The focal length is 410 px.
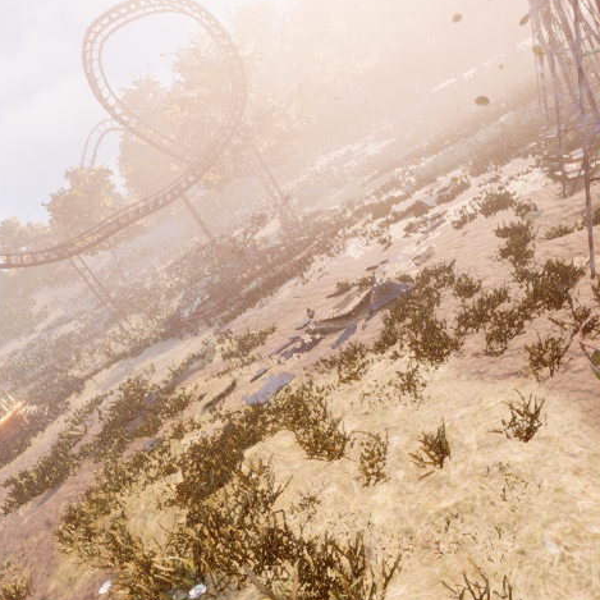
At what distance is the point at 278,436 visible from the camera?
31.7 feet

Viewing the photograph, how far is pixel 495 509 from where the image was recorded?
5253mm

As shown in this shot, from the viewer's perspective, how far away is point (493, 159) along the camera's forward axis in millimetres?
22328

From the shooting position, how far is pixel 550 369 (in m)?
6.58

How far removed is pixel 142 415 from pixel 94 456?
6.88 feet

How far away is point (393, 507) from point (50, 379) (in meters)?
39.1

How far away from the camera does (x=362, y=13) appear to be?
6447 cm

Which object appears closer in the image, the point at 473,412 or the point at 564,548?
the point at 564,548

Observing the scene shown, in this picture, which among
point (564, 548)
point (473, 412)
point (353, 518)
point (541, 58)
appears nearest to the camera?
point (564, 548)

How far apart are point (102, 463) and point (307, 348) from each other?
776 cm

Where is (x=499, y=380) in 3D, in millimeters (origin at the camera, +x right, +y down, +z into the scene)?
(3675, 1472, 7343)

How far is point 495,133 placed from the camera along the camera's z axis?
29540 mm

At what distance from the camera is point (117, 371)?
28386mm

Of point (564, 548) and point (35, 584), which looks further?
point (35, 584)

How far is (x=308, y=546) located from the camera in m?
5.79

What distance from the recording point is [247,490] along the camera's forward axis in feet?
26.3

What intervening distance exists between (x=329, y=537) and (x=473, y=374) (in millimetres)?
3994

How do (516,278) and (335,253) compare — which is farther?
(335,253)

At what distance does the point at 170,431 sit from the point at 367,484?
25.5 ft

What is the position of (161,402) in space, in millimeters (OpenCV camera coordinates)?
(-5265, 3922, 16259)

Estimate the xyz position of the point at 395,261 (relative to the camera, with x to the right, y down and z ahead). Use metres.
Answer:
(3.94, -1.57, 16.38)

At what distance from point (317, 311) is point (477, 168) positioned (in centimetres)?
1324

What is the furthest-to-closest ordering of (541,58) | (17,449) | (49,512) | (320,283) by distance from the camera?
(17,449) > (320,283) > (49,512) > (541,58)
